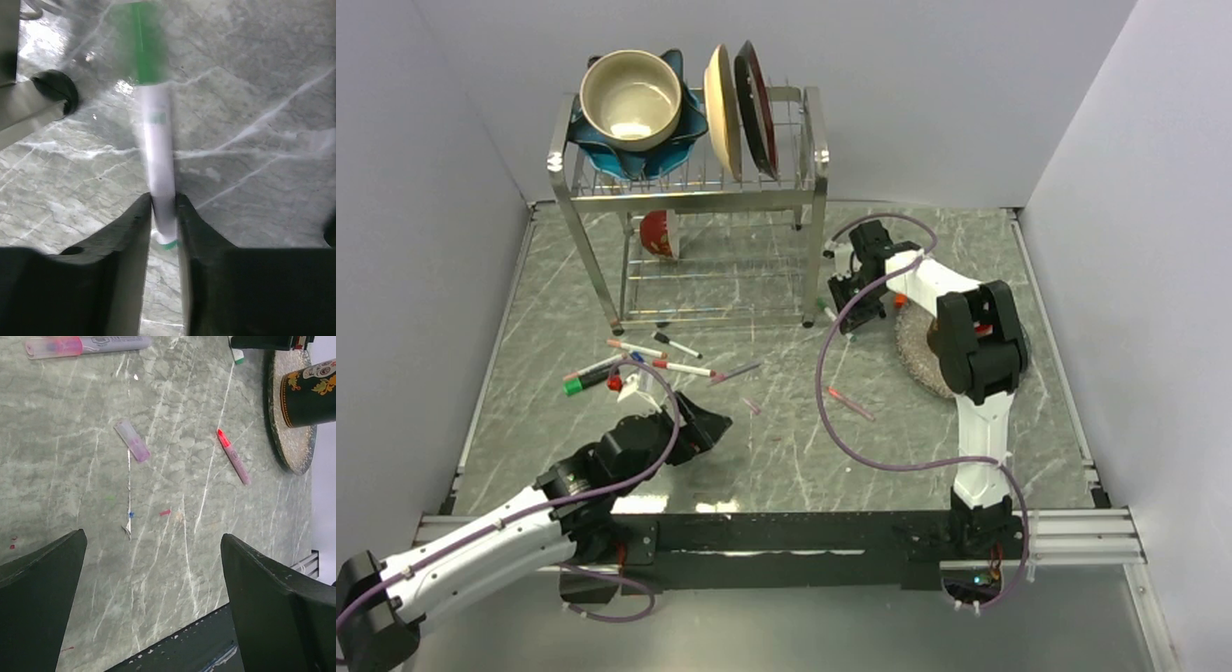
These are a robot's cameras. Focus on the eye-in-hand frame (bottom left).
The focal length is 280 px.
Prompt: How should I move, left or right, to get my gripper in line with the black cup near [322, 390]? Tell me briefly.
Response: The black cup near [322, 390]? right.

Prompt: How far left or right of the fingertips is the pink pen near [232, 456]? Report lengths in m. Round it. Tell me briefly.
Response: I'd say 0.10 m right.

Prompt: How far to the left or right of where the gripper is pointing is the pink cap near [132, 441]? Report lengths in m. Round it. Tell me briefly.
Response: About 0.02 m left.

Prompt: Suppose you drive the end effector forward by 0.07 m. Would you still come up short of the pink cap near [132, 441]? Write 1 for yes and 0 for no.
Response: 1

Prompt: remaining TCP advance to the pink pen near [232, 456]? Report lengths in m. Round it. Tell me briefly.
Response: The pink pen near [232, 456] is 0.20 m ahead.

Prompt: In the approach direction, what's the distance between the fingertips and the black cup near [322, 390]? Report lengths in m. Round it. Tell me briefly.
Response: About 0.35 m along the axis.

